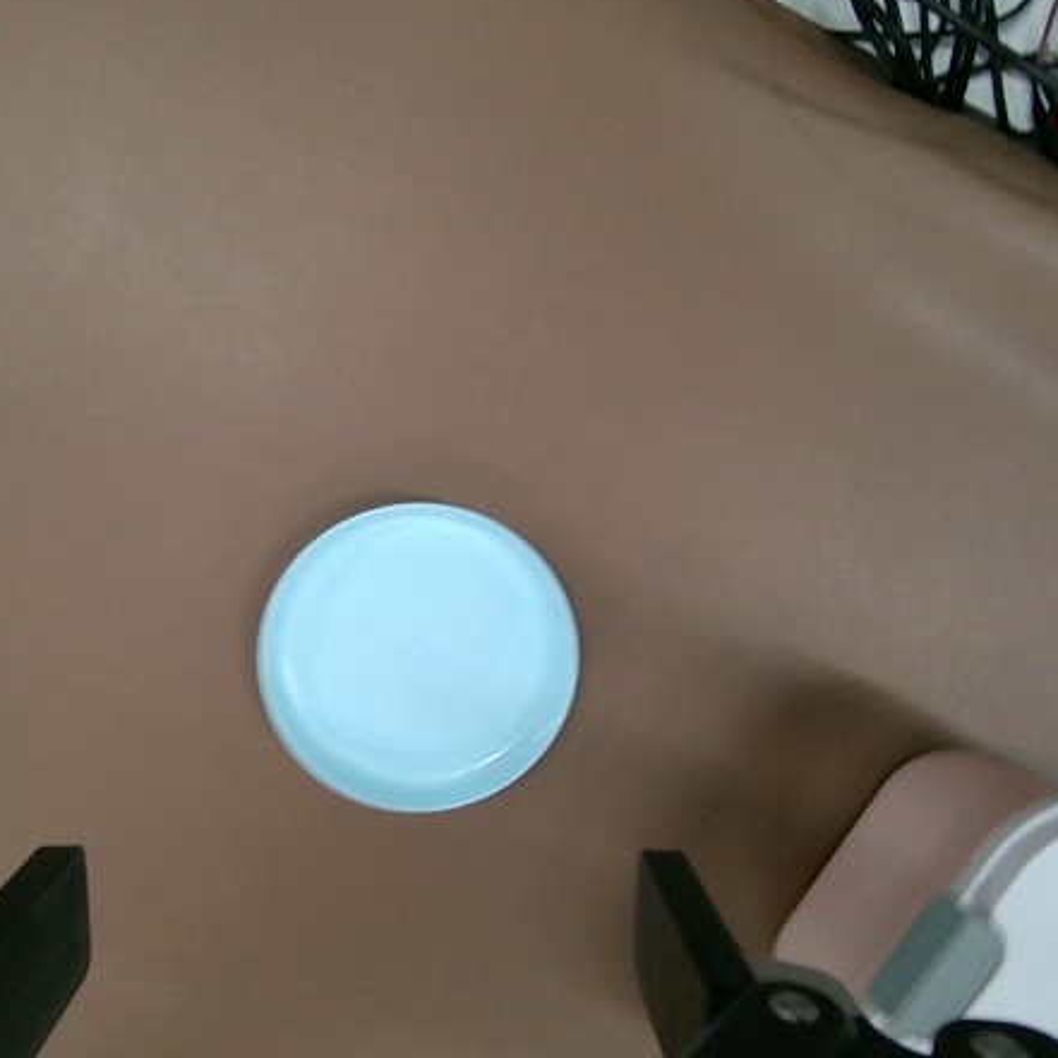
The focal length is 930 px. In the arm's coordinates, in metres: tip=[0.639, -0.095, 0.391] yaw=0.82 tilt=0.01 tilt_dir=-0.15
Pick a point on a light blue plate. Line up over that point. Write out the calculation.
Light blue plate: at (421, 629)
Spot straight below the gripper: (398, 590)
Error right in the picture ≈ 0.013 m
Error up in the picture ≈ -0.025 m
Picture right, in the arm's axes = (cos(yaw), sin(yaw)) = (cos(0.82), sin(0.82)) = (0.682, 0.731)
Picture up, in the arm's axes = (-sin(yaw), cos(yaw)) = (-0.731, 0.682)
Move = error right · picture right + error up · picture up = 0.013 · (0.682, 0.731) + (-0.025) · (-0.731, 0.682) = (0.027, -0.008) m
Target = tip + move = (0.639, -0.095) + (0.027, -0.008) = (0.666, -0.103) m
Distance to move = √(0.027² + (-0.008)²) = 0.028 m
Lined up before the move (within 0.02 m)? 0.028 ≥ 0.02, so no
